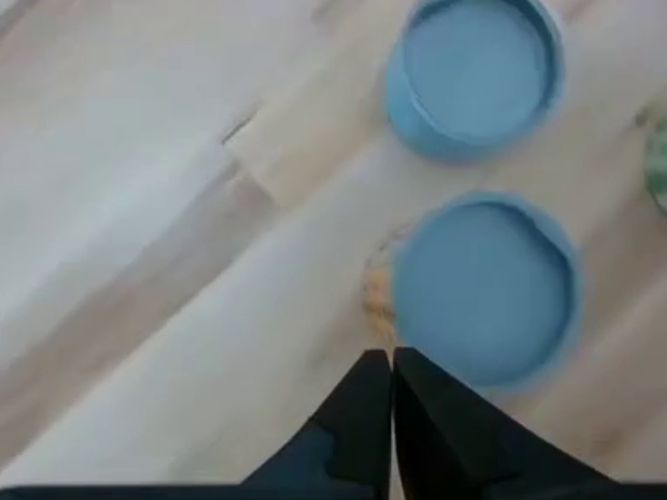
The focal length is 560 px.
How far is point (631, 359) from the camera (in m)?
0.24
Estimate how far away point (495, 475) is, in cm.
6.0
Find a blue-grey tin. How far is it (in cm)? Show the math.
Position in the image: (476, 66)
Edge pixels: (402, 35), (552, 110)
Size in pixels = sqrt((552 - 402)^2 + (110 - 35)^2) = 168 px
True size: about 6.2 cm
Distance from the camera = focal length * true size / size in pixels = 560 * 6.2 / 168 = 20.7 cm
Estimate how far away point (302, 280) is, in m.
0.23
